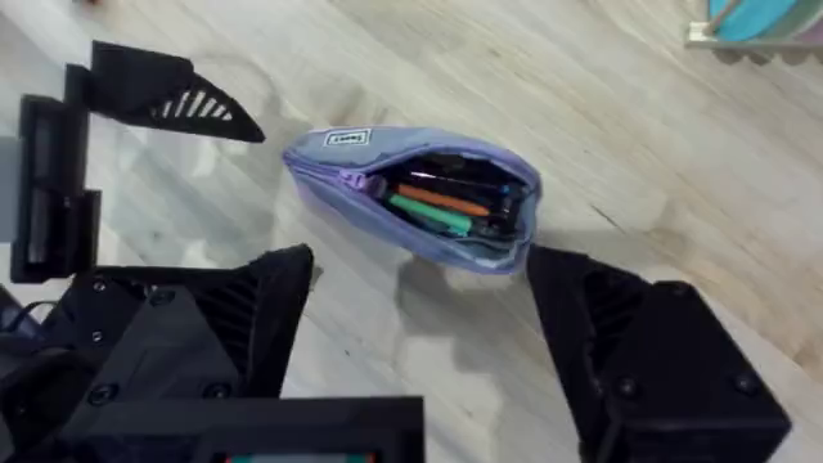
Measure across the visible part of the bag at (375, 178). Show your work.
Actual span: about 20.6 cm
Opposite edges: (284, 154), (535, 221)
Apparent span = sqrt((535 - 284)^2 + (221 - 154)^2) = 260 px
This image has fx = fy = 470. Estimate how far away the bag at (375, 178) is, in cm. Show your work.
Distance = focal length * actual span / apparent span = 470 * 20.6 / 260 = 37.2 cm
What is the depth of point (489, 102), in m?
0.428
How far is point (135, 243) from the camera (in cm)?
48.1
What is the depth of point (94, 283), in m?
0.277
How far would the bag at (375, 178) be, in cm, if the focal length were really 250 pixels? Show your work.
Distance = focal length * actual span / apparent span = 250 * 20.6 / 260 = 19.8 cm
